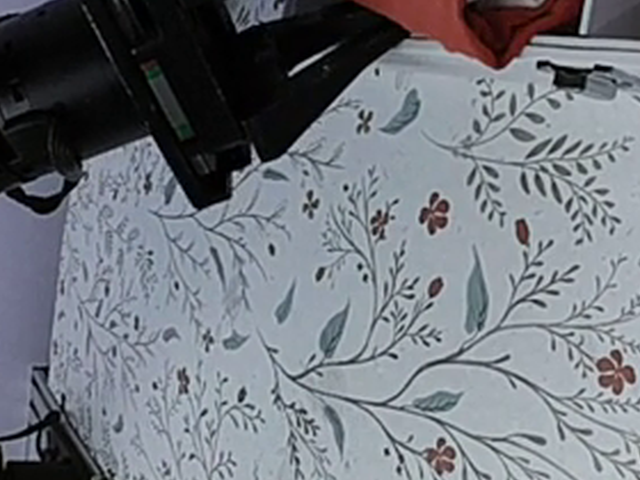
how far is it the spot at (444,264) to the spot at (593,220)
(in m) Roughly is fine. Tell me briefly.
They're about 0.07 m apart.
how far is it the spot at (259,284) to the spot at (26,414)
(in m) Roughly is fine. Tell me briefly.
They're about 0.58 m apart.
how far is it the spot at (296,337) to the spot at (350,218)
(in m) Roughly is fine. Tell me briefly.
They're about 0.07 m apart.
Along the viewing direction, how far away is the spot at (206,437), in m? Roughly is fine. Tell me briefly.
0.46 m from the camera.
If you measured from the camera, would the spot at (296,337) or the spot at (444,264) be closer? Tell me briefly.
The spot at (444,264) is closest.
Where along the depth axis is the spot at (593,220), counting from the camera, in m? Roughly is fine. Tell me briefly.
It's about 0.24 m away.
